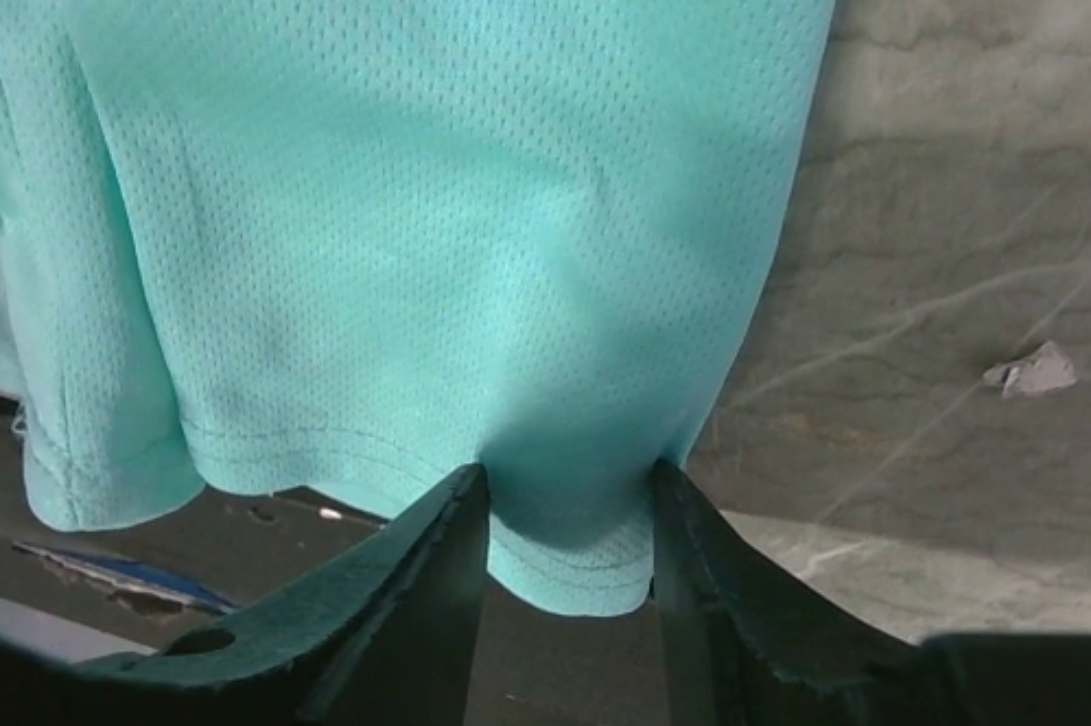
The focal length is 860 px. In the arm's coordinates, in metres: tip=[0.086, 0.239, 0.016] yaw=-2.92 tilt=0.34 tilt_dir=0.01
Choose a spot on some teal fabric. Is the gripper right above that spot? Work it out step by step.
Teal fabric: pixel (350, 178)
Going straight down, the gripper lands at: (568, 487)
Offset right in the picture: about -0.031 m
Offset up in the picture: about 0.055 m
Picture right, in the arm's axes = (cos(yaw), sin(yaw)) = (cos(-2.92), sin(-2.92)) = (-0.976, -0.220)
Picture up, in the arm's axes = (-sin(yaw), cos(yaw)) = (0.220, -0.976)
Move = offset right * picture right + offset up * picture up = -0.031 * (-0.976, -0.220) + 0.055 * (0.220, -0.976) = (0.042, -0.047) m
Target = tip + move = (0.086, 0.239) + (0.042, -0.047) = (0.128, 0.192) m
Distance to move = sqrt(0.042^2 + (-0.047)^2) = 0.063 m
Lined up (within 0.02 m)? 0.063 >= 0.02, so no
